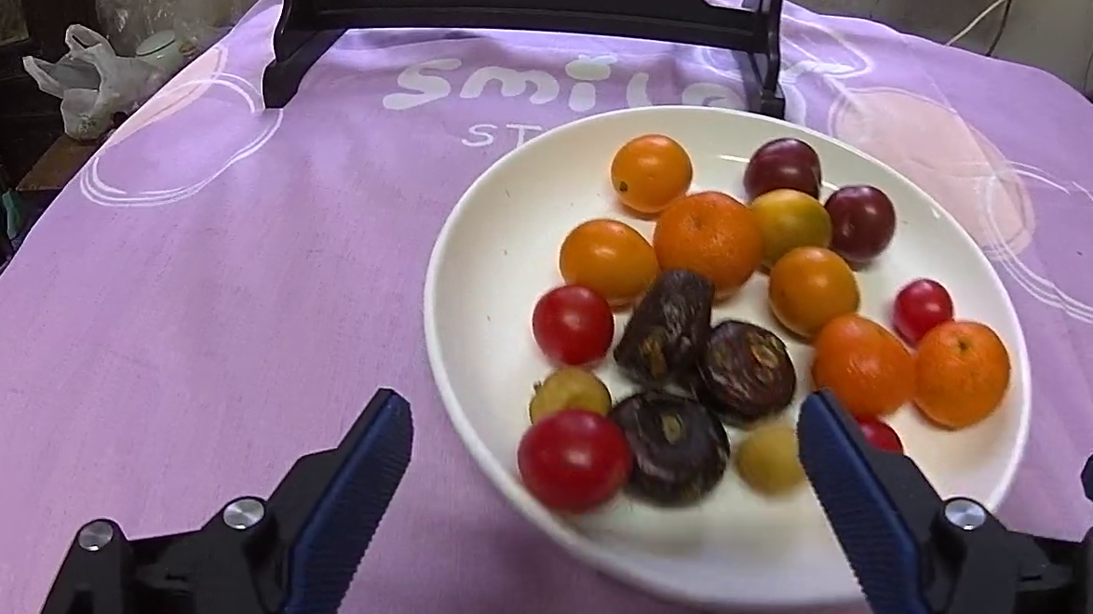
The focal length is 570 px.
Ignore everything else; how wide is the tomato located at (573, 452)? (in metres) Tell me briefly.
0.031 m or so.
